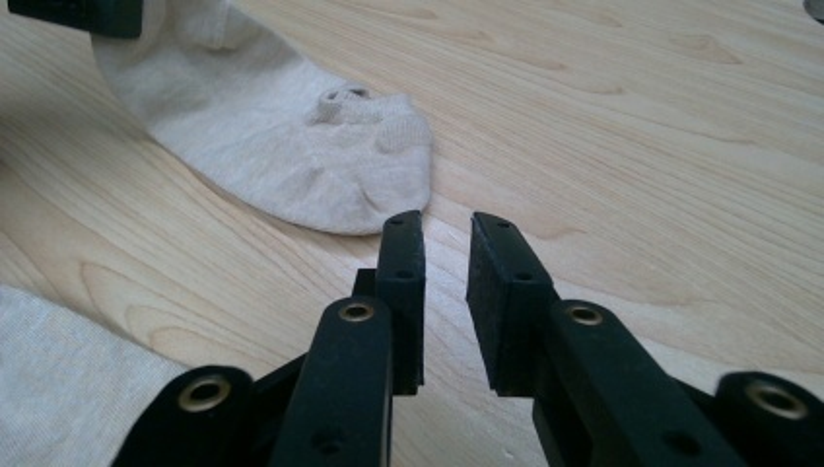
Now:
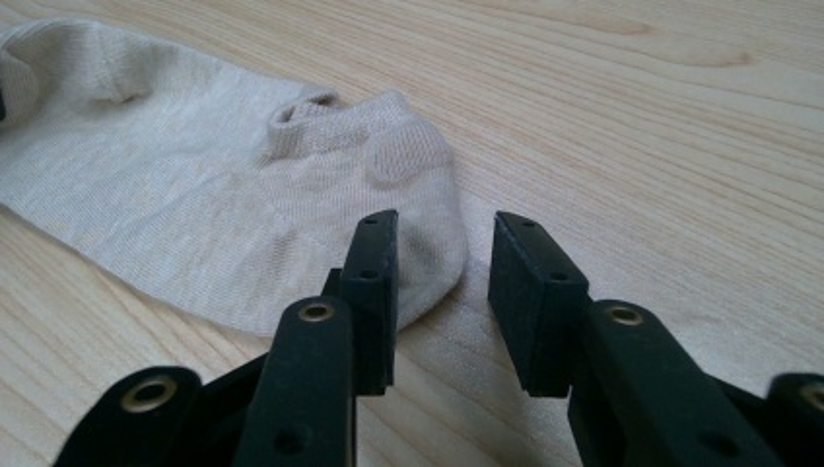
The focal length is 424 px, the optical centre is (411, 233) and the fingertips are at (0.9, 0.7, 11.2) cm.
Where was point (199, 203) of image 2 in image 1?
[266, 140]
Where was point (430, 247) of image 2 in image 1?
[408, 190]
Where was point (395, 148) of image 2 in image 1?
[397, 129]
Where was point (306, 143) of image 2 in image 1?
[341, 115]
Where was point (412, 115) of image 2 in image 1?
[413, 111]
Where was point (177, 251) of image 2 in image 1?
[247, 166]
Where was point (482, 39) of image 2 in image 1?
[456, 64]
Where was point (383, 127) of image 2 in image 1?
[392, 114]
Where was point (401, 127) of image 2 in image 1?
[404, 116]
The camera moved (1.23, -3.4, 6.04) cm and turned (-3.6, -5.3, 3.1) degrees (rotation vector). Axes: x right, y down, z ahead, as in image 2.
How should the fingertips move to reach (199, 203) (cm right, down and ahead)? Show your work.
In image 1: (266, 140)
Lens distortion: small
Without the rotation = (266, 140) rotated by (3.6, 5.3, -3.1) degrees = (301, 122)
Disparity in x = 301 − 199 = 102 px
Pixels from centre = 301 − 411 = -110 px
Depth = (focal length × move right − pixels from centre × move ahead) ÷ disparity = (424 × 1.23 − (-110) × 6.04) ÷ 102 = (521.52 − (-664.4)) ÷ 102 = 1185.92 ÷ 102 = 11.6 cm
Right of the camera = (x − centre x) × depth ÷ focal length = (199 − 411) × 11.6 ÷ 424 = -5.8 cm
Down from the camera = (y − centre y) × depth ÷ focal length = (203 − 233) × 11.6 ÷ 424 = -0.8 cm
From the fingertips = (right, down, depth) − fingertips = (-5.8, -0.8, 11.6) − (0.9, 0.7, 11.2) = (-6.7, -1.5, 0.4) cm
Would the fingertips close on that exact spot? no
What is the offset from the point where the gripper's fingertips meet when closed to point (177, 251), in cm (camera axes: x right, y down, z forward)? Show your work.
In image 1: (247, 166)
Lens distortion: small
Without the rotation = (247, 166) rotated by (3.6, 5.3, -3.1) degrees = (285, 149)
Disparity in x = 285 − 177 = 108 px
Pixels from centre = 285 − 411 = -126 px
Depth = (focal length × move right − pixels from centre × move ahead) ÷ disparity = (424 × 1.23 − (-126) × 6.04) ÷ 108 = (521.52 − (-761.04)) ÷ 108 = 1282.56 ÷ 108 = 11.9 cm
Right of the camera = (x − centre x) × depth ÷ focal length = (177 − 411) × 11.9 ÷ 424 = -6.6 cm
Down from the camera = (y − centre y) × depth ÷ focal length = (251 − 233) × 11.9 ÷ 424 = 0.5 cm
From the fingertips = (right, down, depth) − fingertips = (-6.6, 0.5, 11.9) − (0.9, 0.7, 11.2) = (-7.5, -0.2, 0.7) cm
Would the fingertips close on that exact spot? no
